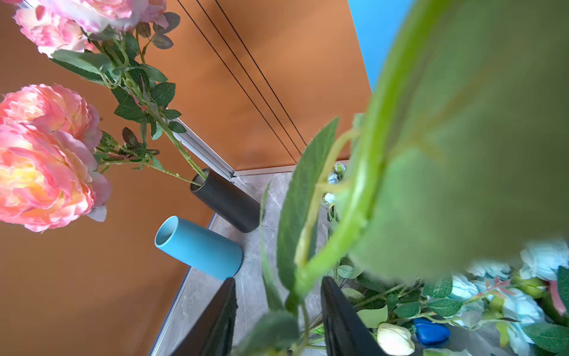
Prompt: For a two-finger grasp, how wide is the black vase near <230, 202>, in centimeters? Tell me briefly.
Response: The physical width of the black vase near <230, 202> comes out to 8.2 cm.

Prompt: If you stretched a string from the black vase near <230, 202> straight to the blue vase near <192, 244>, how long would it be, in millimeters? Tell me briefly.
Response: Going straight from the black vase near <230, 202> to the blue vase near <192, 244> covers 125 mm.

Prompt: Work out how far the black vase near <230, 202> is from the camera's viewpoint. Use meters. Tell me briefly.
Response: The depth of the black vase near <230, 202> is 0.520 m.

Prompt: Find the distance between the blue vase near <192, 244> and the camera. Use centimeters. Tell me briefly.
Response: The blue vase near <192, 244> is at a depth of 44.8 cm.

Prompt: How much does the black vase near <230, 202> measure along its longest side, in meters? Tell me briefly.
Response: Measured along its longest side, the black vase near <230, 202> is about 0.216 m.

